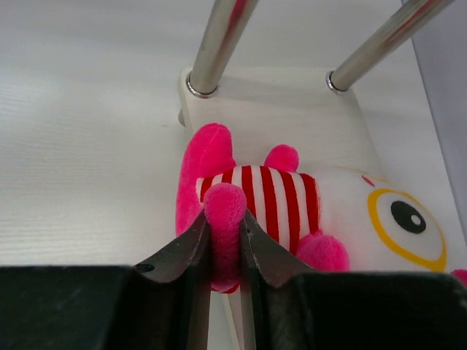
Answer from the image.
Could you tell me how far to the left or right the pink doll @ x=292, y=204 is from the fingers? 1.5 in to the right
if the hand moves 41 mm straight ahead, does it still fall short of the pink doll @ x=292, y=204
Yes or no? no
